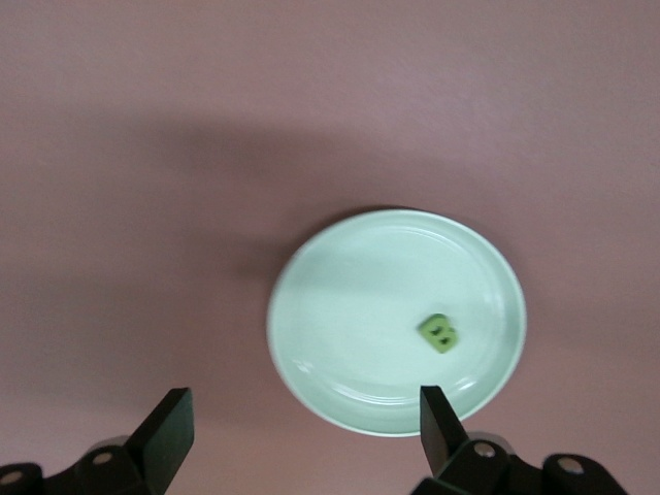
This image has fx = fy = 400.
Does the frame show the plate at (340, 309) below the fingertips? No.
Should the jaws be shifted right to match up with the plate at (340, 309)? Yes.
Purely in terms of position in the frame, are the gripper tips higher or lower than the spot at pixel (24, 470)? Higher.
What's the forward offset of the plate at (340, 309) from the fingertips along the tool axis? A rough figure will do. Approx. 0.17 m.
